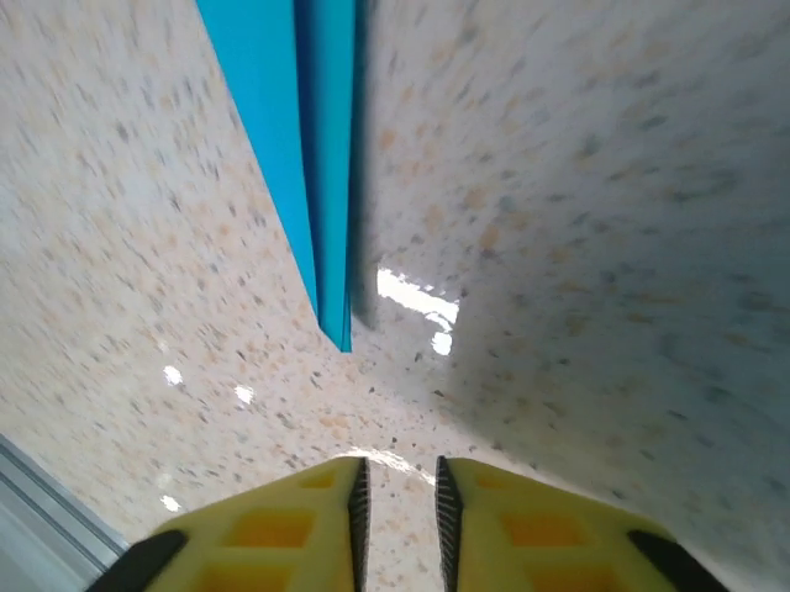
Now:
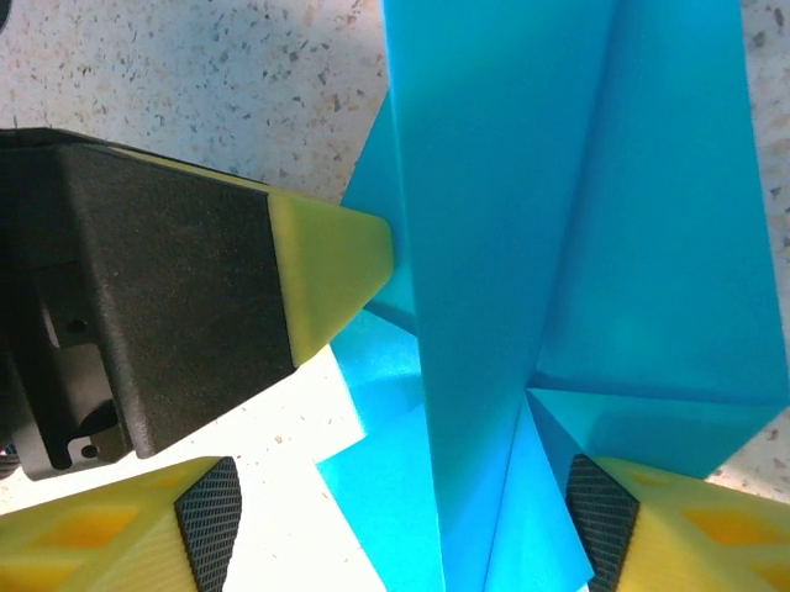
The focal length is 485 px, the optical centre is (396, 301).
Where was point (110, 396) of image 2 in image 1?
out of view
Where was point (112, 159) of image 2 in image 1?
moved
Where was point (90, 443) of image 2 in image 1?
moved
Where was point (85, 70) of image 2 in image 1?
out of view
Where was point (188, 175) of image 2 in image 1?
moved
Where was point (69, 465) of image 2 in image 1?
moved
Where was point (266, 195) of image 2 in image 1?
moved
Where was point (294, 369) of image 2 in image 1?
moved
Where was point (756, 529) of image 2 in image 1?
on the gripper
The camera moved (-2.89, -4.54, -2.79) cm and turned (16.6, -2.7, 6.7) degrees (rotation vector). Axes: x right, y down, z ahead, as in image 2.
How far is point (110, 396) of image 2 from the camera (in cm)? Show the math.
Match in image 1: out of view, so can't triangulate
Depth by eye ~ 9.9 cm
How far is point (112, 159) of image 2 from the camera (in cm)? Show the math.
Match in image 1: it moved, so can't triangulate
Depth by eye ~ 7.9 cm
